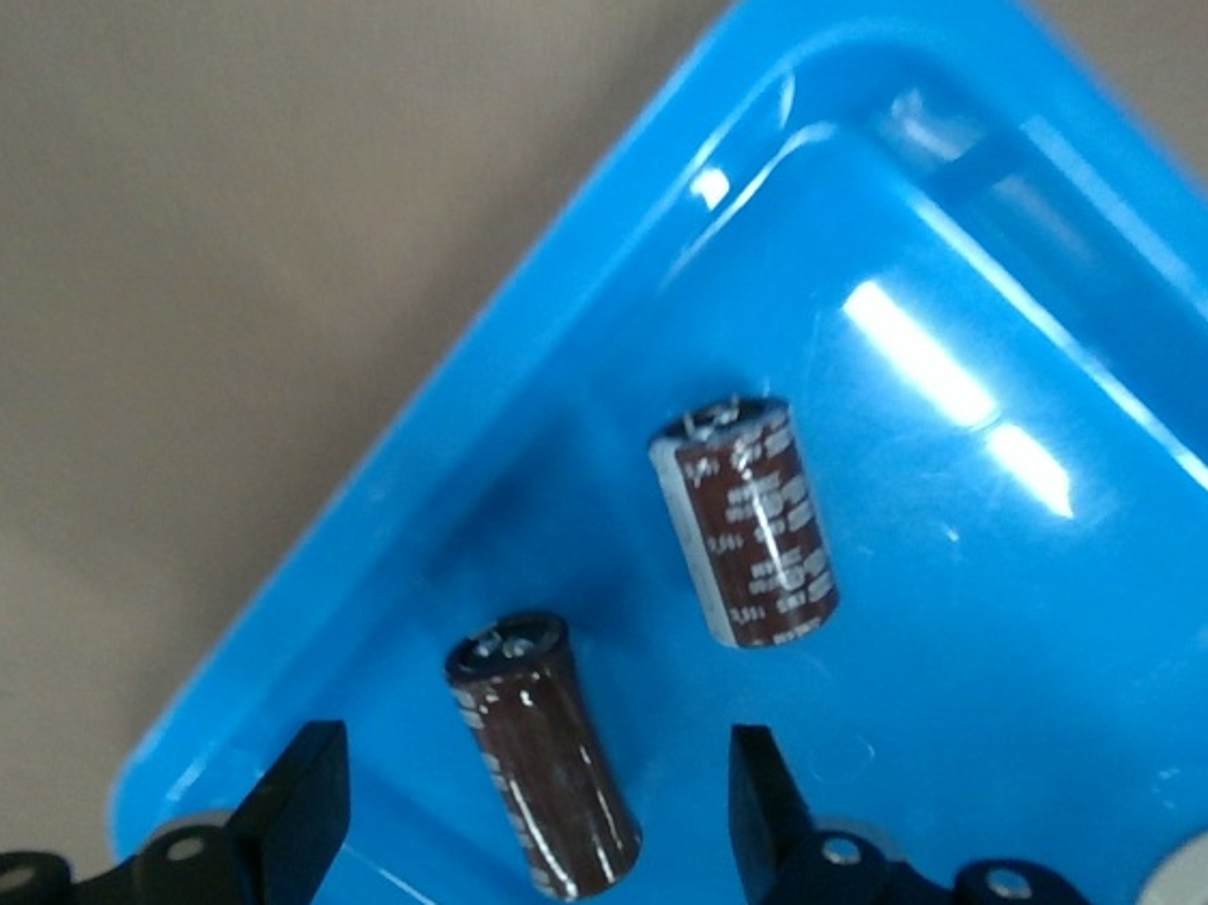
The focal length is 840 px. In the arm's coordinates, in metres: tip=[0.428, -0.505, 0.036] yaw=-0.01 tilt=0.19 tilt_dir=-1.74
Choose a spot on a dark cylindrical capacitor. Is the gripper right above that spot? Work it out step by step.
Dark cylindrical capacitor: pixel (512, 676)
Going straight down, the gripper lands at: (544, 732)
Gap right in the image ≈ -0.006 m
Gap up in the image ≈ 0.014 m
Image right, in the arm's axes = (cos(yaw), sin(yaw)) = (cos(-0.01), sin(-0.01)) = (1.000, -0.010)
Image up, in the arm's axes = (-sin(yaw), cos(yaw)) = (0.010, 1.000)
Move = gap right · image right + gap up · image up = -0.006 · (1.000, -0.010) + 0.014 · (0.010, 1.000) = (-0.006, 0.014) m
Target = tip + move = (0.428, -0.505) + (-0.006, 0.014) = (0.422, -0.491) m
Distance to move = √((-0.006)² + 0.014²) = 0.015 m
Lined up (within 0.02 m)? 0.015 < 0.02, so yes
